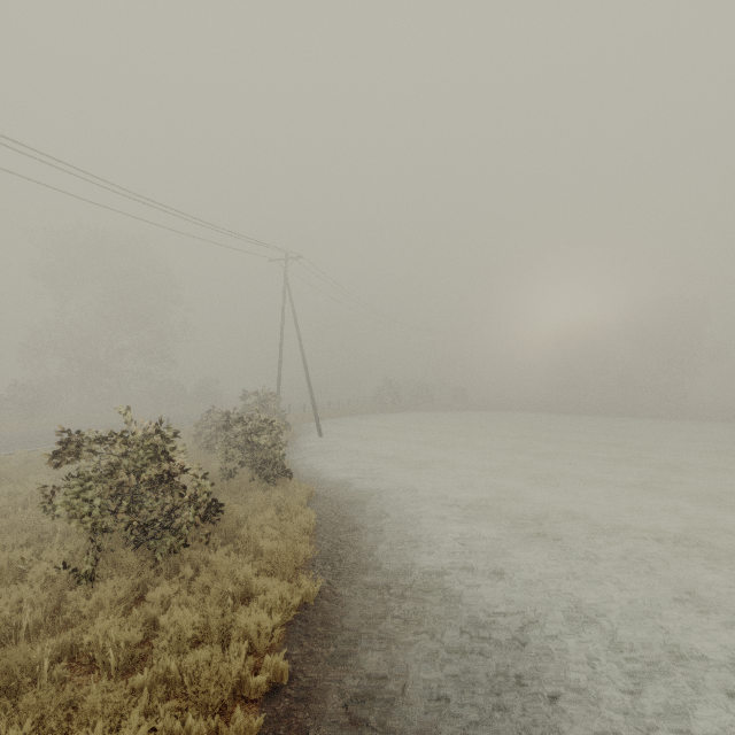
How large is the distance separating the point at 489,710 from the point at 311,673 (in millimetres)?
2222

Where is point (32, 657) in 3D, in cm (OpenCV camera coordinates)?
(-399, 346, 438)

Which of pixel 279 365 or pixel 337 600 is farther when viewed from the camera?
pixel 279 365

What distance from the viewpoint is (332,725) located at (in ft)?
13.4

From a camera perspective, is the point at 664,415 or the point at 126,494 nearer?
the point at 126,494

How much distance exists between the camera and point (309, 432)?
85.4 feet

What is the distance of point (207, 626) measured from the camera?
16.8 feet

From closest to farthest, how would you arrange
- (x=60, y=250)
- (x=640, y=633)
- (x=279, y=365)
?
1. (x=640, y=633)
2. (x=279, y=365)
3. (x=60, y=250)

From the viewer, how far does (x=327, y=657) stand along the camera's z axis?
5.07m

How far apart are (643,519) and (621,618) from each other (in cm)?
619

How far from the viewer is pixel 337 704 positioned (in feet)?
14.3

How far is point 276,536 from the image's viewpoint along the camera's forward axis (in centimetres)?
824

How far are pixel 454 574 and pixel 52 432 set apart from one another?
2467cm

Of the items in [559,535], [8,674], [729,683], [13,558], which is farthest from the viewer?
[559,535]

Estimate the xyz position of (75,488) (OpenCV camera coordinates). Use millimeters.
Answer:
(-4679, 1939, 5883)

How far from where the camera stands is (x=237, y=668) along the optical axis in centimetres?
438

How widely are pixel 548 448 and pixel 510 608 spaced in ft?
59.2

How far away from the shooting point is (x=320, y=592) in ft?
21.6

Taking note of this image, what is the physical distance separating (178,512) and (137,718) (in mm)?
3722

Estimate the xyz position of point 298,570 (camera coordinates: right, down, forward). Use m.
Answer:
(-1.38, 4.03, 7.31)

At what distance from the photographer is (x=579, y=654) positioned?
5.36 m

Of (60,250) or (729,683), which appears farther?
(60,250)

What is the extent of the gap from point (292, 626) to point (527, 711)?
3.33 m
